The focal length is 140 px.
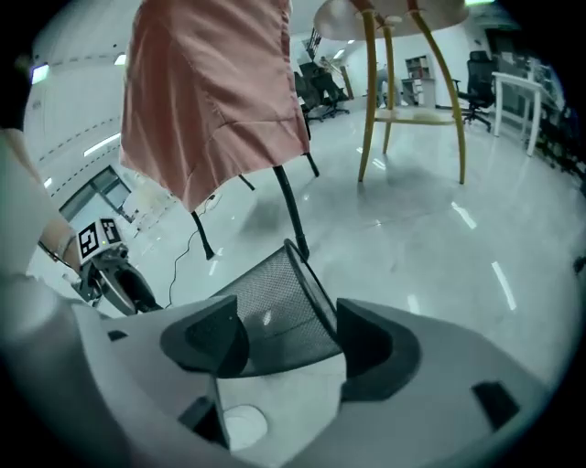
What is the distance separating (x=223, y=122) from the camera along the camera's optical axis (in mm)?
208

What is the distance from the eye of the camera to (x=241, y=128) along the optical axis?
0.743ft

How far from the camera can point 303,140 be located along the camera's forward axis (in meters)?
0.343

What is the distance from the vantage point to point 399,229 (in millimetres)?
365

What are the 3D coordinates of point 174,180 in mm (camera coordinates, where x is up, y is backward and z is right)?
(167, -344, -352)

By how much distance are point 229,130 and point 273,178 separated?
791 mm

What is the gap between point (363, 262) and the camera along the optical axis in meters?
0.353

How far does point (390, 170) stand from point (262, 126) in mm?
656

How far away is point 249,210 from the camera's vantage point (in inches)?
31.09

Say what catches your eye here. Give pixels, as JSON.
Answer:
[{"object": "wooden-legged stool", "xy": [413, 92]}, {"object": "wastebasket", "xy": [274, 311]}]

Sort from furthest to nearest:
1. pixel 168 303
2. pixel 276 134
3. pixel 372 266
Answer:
pixel 168 303, pixel 372 266, pixel 276 134

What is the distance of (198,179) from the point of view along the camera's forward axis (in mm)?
335

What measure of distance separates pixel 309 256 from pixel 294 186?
48.5 cm

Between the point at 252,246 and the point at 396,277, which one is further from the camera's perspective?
the point at 252,246

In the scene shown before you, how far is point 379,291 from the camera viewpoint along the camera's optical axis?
0.947ft

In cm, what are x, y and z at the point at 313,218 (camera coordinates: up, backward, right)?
(6.4, -54.7, 10.4)

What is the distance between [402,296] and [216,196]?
144.4 cm

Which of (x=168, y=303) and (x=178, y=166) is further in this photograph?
(x=168, y=303)
